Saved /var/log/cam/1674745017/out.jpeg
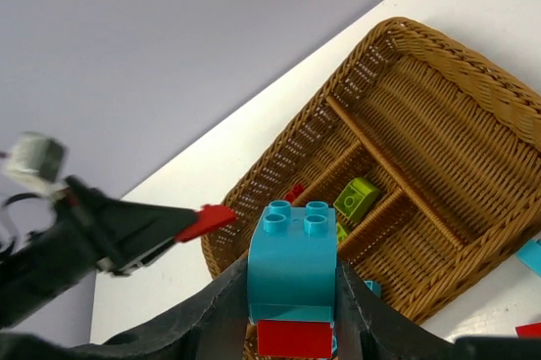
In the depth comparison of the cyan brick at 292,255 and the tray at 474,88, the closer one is the cyan brick.
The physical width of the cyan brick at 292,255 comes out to 3.2 centimetres.
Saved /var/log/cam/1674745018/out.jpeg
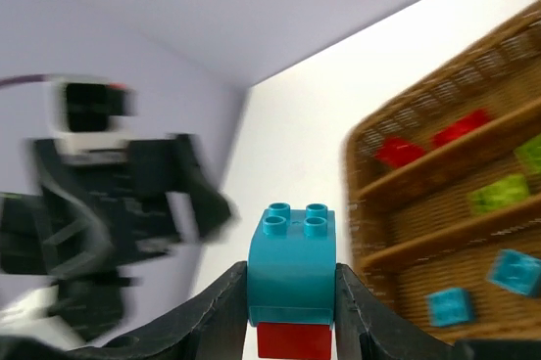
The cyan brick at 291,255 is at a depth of 14.3 centimetres.
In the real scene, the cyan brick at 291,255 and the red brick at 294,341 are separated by 3.7 centimetres, point to point.
